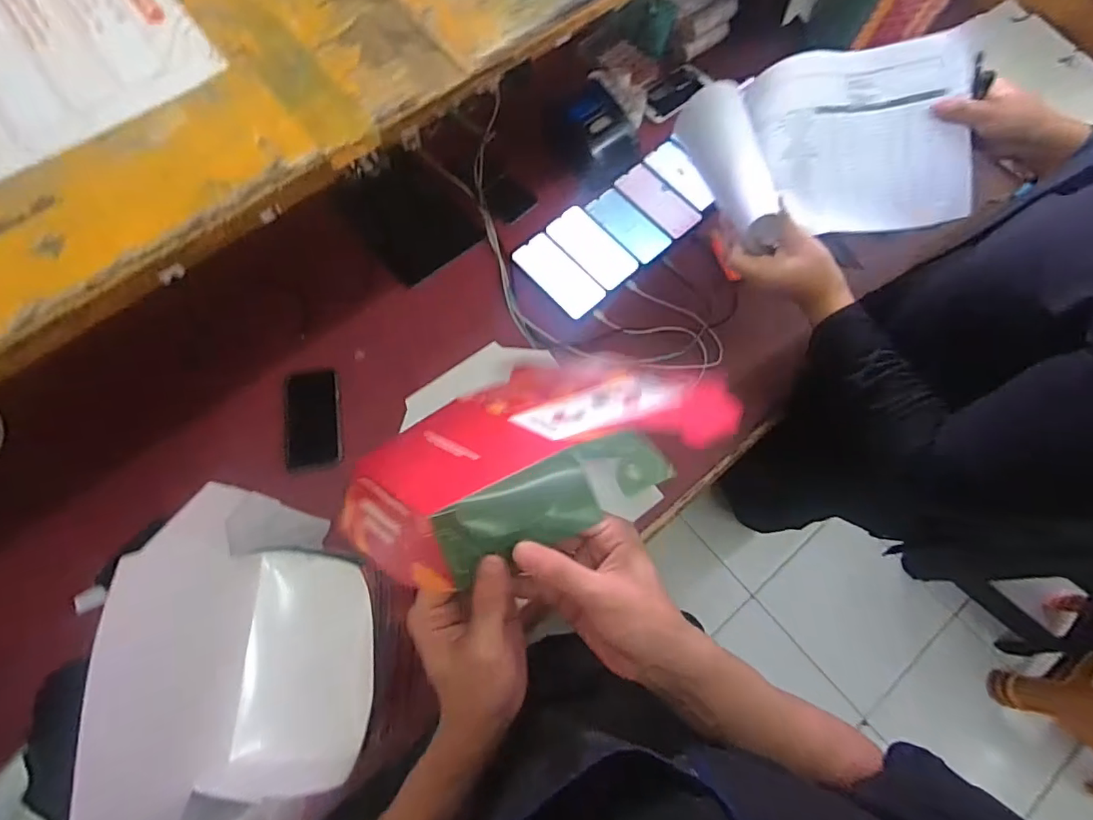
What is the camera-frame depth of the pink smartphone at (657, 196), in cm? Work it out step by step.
Opposite edges: (626, 173), (690, 230)
Real span parallel to the image plane: about 15.1 cm
Span in pixels = sqrt((690 - 626)^2 + (230 - 173)^2) = 86 px
Focal length: about 530 px
Distance = focal length * real span / span in pixels = 530 * 15.1 / 86 = 93.1 cm
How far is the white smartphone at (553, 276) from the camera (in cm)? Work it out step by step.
Opposite edges: (523, 244), (591, 309)
Real span parallel to the image plane: about 15.8 cm
Span in pixels = sqrt((591 - 523)^2 + (309 - 244)^2) = 94 px
Distance = focal length * real span / span in pixels = 530 * 15.8 / 94 = 89.1 cm
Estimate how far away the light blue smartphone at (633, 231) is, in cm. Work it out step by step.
Opposite edges: (598, 197), (659, 255)
Real span parallel to the image plane: about 14.5 cm
Span in pixels = sqrt((659 - 598)^2 + (255 - 197)^2) = 84 px
Distance = focal length * real span / span in pixels = 530 * 14.5 / 84 = 91.5 cm
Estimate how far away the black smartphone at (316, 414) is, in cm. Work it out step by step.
Opposite edges: (308, 370), (312, 469)
Real span parallel to the image plane: about 14.8 cm
Span in pixels = sqrt((312 - 308)^2 + (469 - 370)^2) = 99 px
Distance = focal length * real span / span in pixels = 530 * 14.8 / 99 = 79.2 cm
